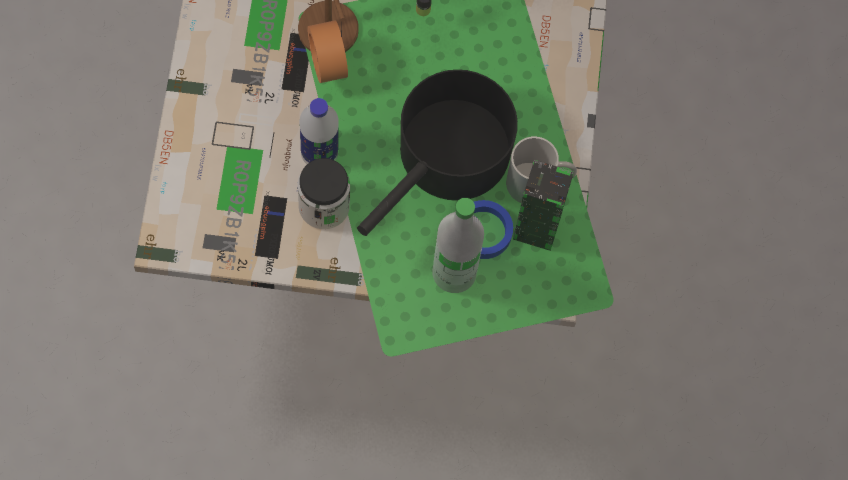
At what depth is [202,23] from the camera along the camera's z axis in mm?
3573

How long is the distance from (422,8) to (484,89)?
17.7cm

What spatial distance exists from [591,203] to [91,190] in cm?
104.3

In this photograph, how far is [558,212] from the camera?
3281mm

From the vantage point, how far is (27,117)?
4.198m

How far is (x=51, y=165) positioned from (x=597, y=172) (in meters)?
1.144

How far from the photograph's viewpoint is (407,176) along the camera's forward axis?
3352 mm

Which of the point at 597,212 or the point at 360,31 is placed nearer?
the point at 360,31

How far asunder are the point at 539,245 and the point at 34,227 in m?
1.207

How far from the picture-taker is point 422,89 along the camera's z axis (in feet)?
11.311

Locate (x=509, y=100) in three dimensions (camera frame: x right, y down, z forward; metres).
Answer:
(0.146, -0.239, 3.417)

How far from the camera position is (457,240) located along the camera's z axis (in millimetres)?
3213

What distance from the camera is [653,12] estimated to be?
435.1 centimetres

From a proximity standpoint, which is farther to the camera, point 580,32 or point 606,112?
point 606,112

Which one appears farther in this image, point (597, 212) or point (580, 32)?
point (597, 212)

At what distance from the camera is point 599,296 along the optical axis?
11.213 ft

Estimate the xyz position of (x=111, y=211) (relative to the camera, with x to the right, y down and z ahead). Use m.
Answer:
(-0.647, -0.059, 4.130)

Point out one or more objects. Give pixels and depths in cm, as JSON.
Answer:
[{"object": "bottle", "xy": [458, 248], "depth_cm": 322.5}]
